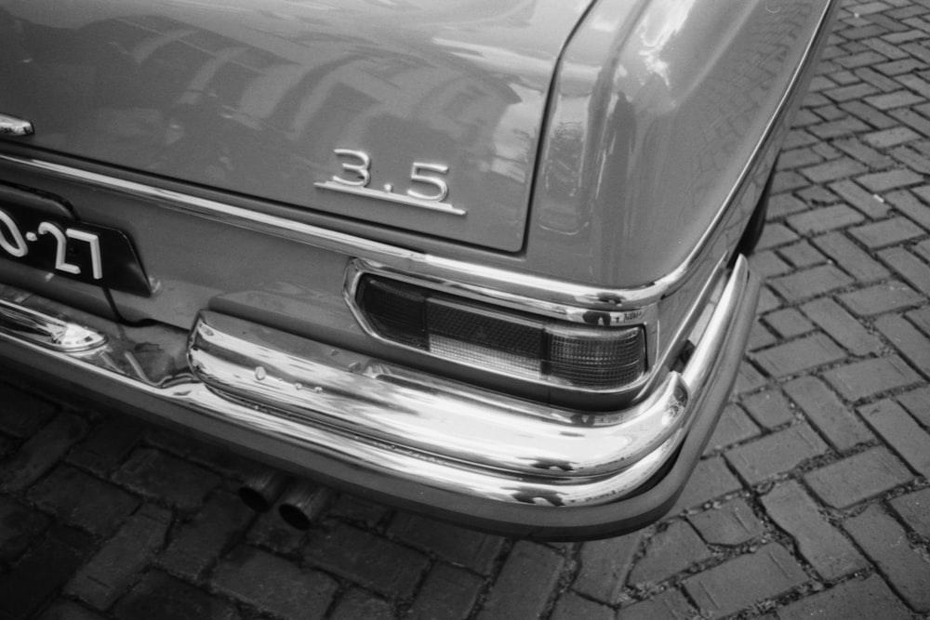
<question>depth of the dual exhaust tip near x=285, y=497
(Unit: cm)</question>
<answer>approximately 161.3 cm</answer>
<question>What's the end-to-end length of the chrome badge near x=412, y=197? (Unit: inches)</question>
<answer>approximately 6.6 in</answer>
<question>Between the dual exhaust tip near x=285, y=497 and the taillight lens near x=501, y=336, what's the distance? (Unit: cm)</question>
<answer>approximately 47.7 cm</answer>
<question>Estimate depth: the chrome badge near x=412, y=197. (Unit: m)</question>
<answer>approximately 1.265 m</answer>
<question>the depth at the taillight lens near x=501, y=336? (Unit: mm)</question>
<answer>approximately 1314 mm</answer>
